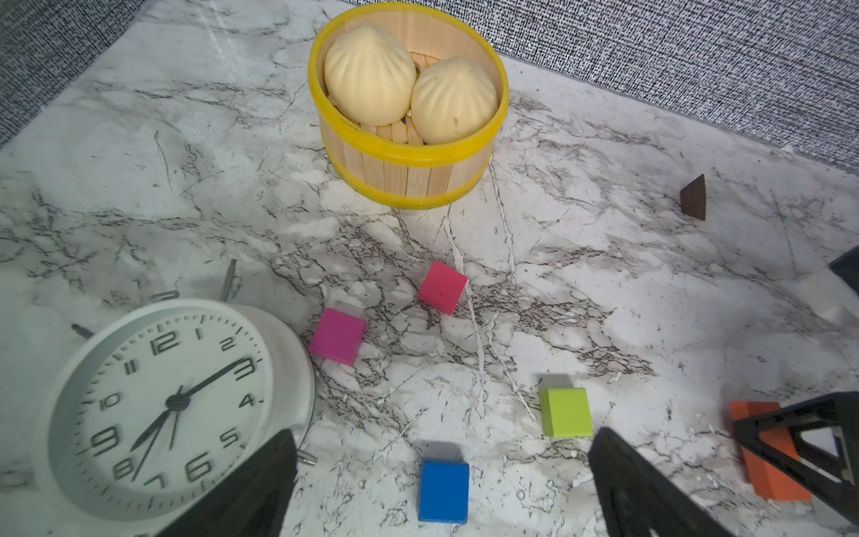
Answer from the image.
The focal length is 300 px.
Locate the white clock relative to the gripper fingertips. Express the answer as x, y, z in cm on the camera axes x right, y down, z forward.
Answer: (-13.9, 0.6, 6.4)
